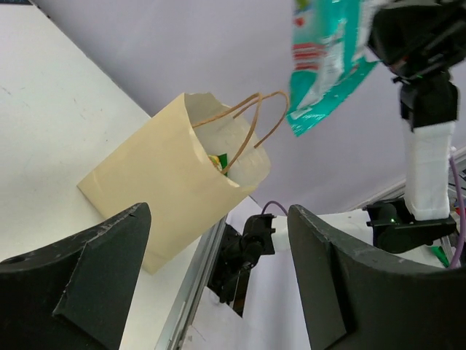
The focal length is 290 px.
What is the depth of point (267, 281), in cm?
75.5
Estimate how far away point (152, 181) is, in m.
0.423
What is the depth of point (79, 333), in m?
0.083
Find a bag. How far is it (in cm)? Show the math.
Pixel: (162, 168)
Edges: (158, 113), (235, 205)
Span in pixels = √((235 − 158)² + (205 − 113)²) = 120 px
True span ≈ 16.4 cm
Distance from the camera = focal length × true span ÷ span in pixels = 290 × 16.4 ÷ 120 = 39.6 cm
